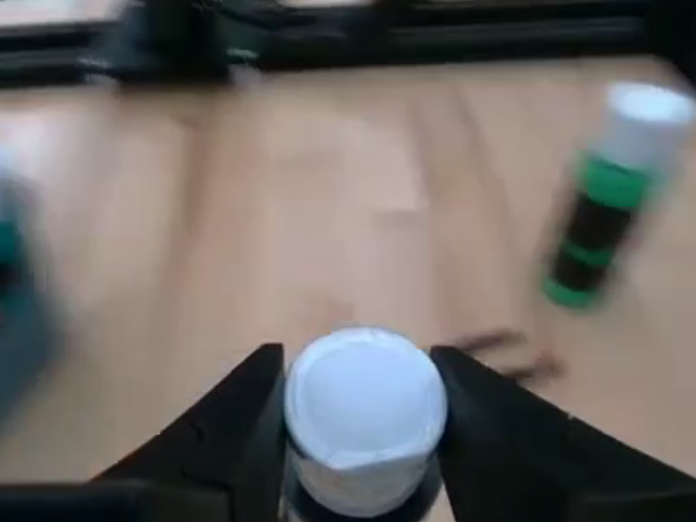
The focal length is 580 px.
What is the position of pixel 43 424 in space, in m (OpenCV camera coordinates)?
(-0.129, 0.069, 0.232)

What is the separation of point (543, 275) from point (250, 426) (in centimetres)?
23.6

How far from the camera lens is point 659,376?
0.825 ft

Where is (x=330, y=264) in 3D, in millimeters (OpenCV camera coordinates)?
(-10, 2, 298)

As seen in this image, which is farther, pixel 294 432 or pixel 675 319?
pixel 675 319

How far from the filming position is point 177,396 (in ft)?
0.795

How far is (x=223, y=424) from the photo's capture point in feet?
0.236

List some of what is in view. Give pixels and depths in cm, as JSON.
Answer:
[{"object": "white-capped paint bottle", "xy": [364, 417], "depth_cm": 9.4}]

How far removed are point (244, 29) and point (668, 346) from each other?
345mm

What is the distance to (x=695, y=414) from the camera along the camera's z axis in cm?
23.9

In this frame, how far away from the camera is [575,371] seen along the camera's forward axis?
0.253 m

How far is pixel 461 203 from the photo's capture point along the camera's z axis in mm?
330

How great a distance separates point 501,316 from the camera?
27.4 cm

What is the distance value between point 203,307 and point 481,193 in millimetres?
169

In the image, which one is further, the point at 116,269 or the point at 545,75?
the point at 545,75

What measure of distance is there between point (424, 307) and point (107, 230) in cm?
18.0

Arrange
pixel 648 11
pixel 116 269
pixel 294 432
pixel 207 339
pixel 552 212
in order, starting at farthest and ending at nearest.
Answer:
pixel 648 11 > pixel 552 212 > pixel 116 269 > pixel 207 339 > pixel 294 432

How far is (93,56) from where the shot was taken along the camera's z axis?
0.416m
